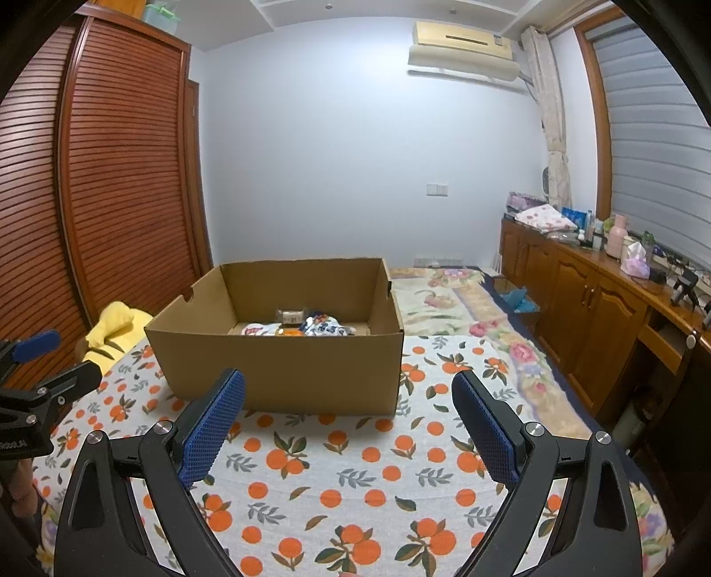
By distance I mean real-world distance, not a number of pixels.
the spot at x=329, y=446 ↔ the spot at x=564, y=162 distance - 220.5 cm
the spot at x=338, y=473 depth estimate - 23.7 cm
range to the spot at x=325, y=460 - 25.1 cm
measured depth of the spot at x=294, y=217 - 211.3 cm
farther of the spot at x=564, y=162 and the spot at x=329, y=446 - the spot at x=564, y=162
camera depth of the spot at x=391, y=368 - 27.1 cm
